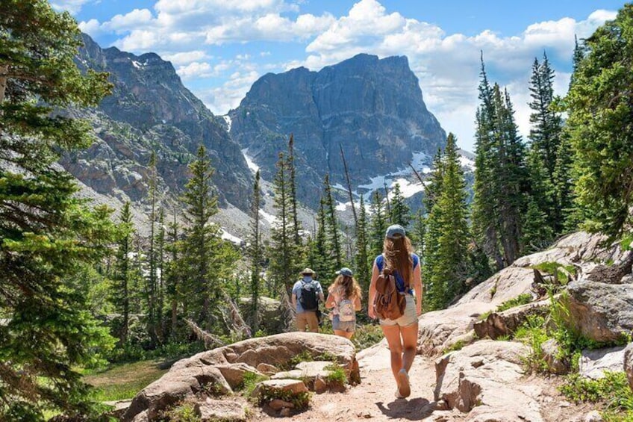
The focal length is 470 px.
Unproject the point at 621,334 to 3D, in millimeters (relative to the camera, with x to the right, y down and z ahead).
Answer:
(2993, 1216, 4598)

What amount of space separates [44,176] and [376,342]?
34.2 ft

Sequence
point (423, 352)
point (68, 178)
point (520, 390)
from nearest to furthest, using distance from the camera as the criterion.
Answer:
point (520, 390)
point (68, 178)
point (423, 352)

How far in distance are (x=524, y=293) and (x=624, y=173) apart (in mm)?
3383

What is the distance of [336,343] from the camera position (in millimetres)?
8281

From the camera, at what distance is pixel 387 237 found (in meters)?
6.26

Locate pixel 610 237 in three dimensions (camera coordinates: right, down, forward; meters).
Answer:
(5.44, 0.50, 8.66)

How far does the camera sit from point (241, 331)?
21.0 m

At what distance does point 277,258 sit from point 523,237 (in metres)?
20.7

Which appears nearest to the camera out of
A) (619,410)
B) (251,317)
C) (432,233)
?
(619,410)

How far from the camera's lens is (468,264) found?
121 feet

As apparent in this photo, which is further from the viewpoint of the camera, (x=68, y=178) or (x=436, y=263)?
(x=436, y=263)

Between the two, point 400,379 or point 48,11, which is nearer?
point 400,379

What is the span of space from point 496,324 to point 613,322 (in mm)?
2972

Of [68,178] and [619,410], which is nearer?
[619,410]

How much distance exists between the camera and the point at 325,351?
796cm

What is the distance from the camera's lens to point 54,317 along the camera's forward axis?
6562 millimetres

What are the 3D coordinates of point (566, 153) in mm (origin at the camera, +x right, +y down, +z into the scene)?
(20169, -4629, 37719)

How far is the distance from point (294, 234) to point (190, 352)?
577 inches

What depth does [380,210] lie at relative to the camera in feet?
178

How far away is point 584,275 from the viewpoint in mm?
8430

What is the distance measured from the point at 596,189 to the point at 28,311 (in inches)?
388

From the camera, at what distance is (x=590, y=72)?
10.2 meters
